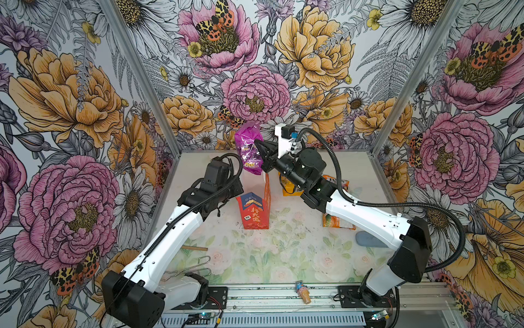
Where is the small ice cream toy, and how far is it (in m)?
(303, 291), 0.744 m
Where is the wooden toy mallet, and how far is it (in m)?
(184, 247), 0.863 m
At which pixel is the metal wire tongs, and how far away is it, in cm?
(183, 271), 81.4 cm
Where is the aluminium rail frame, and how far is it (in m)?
(313, 305), 0.748 m
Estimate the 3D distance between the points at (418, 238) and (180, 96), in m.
1.07
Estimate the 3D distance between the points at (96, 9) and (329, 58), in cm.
85.2
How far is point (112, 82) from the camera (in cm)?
75.2
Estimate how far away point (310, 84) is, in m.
0.97
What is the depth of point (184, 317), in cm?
72.2
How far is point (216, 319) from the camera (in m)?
0.72
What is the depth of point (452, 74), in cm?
75.8
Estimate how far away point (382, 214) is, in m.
0.49
